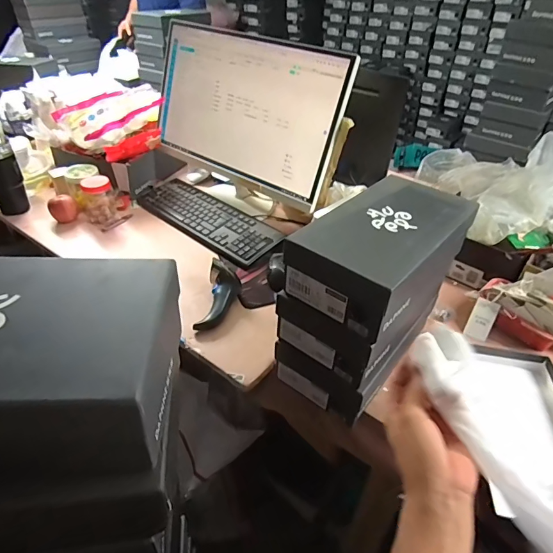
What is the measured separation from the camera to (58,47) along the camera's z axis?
2.09m

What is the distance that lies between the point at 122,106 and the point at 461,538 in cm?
126.2

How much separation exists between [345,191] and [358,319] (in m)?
0.62

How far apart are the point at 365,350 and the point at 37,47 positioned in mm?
2496

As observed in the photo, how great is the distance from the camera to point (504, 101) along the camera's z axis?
42.64 inches

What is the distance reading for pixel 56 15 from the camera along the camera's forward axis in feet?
6.76

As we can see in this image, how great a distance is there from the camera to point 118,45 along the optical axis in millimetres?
1955

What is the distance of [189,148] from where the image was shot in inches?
42.70

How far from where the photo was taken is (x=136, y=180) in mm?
1182

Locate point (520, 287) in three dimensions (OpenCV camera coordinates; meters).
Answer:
(0.475, 0.022, 0.772)

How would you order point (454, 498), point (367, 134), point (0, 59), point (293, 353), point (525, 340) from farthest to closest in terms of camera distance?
point (0, 59), point (367, 134), point (525, 340), point (293, 353), point (454, 498)

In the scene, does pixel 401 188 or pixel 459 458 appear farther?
pixel 401 188

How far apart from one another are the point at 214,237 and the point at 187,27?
56.0 centimetres

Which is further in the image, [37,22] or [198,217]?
[37,22]

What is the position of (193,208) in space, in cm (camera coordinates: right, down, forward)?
(-22.4, -18.4, 107.1)

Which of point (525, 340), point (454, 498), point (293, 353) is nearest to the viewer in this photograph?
point (454, 498)

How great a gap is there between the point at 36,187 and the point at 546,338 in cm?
135.2

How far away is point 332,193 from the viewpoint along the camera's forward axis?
105.7cm

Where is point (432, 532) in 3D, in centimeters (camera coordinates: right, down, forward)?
(12.6, 20.7, 32.0)

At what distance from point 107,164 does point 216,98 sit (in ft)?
1.18

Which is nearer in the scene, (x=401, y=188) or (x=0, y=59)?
(x=401, y=188)

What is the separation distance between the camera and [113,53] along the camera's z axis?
1.94 m

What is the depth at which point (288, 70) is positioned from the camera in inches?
34.96
